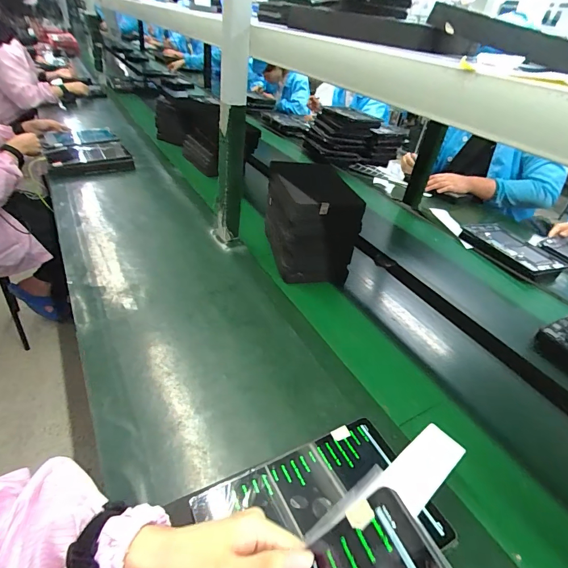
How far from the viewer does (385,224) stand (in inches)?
46.87

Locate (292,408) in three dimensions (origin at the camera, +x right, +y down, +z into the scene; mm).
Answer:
(13, 198, 565)

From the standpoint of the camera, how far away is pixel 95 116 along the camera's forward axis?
140.8 cm

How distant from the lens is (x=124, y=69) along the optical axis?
1.96 m

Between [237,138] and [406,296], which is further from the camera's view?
[406,296]

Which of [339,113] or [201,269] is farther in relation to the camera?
[339,113]

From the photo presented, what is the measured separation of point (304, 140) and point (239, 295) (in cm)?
113.3

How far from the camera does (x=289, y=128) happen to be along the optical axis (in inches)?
66.20

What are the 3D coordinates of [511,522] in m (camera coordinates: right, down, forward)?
(0.301, 0.317, 0.472)

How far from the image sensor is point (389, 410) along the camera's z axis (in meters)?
0.60

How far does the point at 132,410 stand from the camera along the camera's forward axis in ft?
1.70

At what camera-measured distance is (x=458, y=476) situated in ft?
1.63

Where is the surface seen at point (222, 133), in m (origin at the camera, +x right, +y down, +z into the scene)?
(-0.124, -0.305, 0.720)

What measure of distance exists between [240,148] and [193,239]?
0.27m

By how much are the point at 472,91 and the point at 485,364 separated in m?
0.59

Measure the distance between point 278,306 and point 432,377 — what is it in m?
0.32

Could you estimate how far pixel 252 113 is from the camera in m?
1.73

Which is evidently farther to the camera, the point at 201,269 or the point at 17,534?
the point at 201,269

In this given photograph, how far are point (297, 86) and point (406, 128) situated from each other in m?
0.74

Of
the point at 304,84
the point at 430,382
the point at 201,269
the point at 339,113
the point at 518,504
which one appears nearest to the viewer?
the point at 518,504

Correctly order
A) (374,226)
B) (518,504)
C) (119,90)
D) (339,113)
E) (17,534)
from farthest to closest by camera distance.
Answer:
1. (119,90)
2. (339,113)
3. (374,226)
4. (518,504)
5. (17,534)

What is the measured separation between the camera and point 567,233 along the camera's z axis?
120.4cm

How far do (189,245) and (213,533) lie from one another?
0.69 meters
